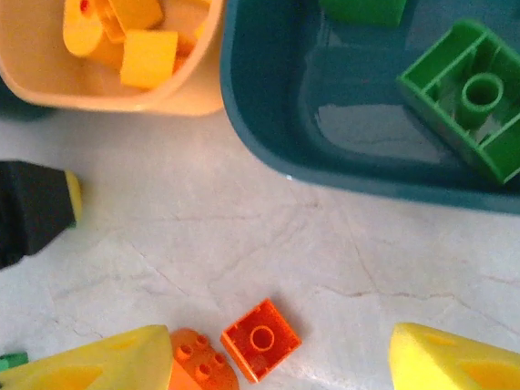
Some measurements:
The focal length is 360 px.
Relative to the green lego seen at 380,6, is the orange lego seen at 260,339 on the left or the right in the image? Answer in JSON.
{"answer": "left"}
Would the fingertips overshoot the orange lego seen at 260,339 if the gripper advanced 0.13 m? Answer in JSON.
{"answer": true}
